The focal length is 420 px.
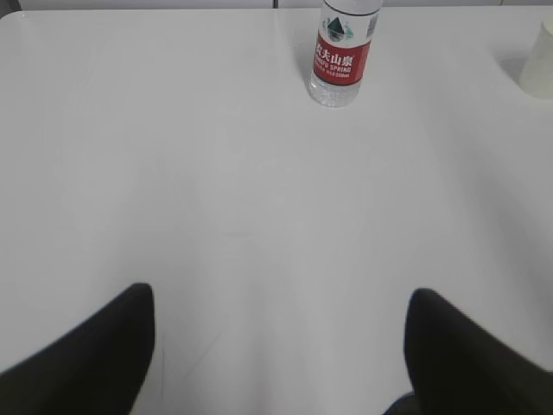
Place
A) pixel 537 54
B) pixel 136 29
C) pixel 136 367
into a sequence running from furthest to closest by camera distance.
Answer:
pixel 136 29
pixel 537 54
pixel 136 367

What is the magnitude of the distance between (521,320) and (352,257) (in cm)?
14.7

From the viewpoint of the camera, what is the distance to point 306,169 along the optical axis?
0.460 meters

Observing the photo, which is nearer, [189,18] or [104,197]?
[104,197]

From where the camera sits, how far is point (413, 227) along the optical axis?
414mm

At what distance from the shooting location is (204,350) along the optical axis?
33.3 centimetres

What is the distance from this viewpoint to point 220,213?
1.369 ft

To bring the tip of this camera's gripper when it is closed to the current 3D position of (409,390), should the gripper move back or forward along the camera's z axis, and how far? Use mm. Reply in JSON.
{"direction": "back", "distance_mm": 22}

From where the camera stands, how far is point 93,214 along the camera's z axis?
16.17 inches

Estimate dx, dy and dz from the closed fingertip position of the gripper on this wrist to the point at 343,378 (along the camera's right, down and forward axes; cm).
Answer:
(4.8, 10.8, 20.3)

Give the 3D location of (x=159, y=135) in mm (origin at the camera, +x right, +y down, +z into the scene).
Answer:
(-133, -66, 484)

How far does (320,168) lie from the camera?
0.461 meters

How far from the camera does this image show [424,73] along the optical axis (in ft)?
1.906

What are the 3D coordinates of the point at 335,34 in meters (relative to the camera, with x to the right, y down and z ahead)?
(0.063, -0.170, 0.455)

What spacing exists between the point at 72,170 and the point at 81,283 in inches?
5.38

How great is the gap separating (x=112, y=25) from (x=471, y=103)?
1.676 feet

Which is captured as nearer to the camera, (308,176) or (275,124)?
(308,176)

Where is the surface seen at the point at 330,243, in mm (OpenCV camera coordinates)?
(51, 47, 399)

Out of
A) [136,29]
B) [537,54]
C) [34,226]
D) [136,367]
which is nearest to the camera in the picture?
[136,367]

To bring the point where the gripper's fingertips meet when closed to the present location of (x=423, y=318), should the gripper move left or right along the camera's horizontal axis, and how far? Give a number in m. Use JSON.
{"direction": "right", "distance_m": 0.033}

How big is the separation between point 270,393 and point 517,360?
0.870 feet

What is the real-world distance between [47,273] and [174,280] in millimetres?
110

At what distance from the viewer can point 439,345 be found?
92mm

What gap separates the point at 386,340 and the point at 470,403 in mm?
43

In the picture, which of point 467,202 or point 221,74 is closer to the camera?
point 467,202

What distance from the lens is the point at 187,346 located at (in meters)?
0.334

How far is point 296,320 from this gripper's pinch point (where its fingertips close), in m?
0.242
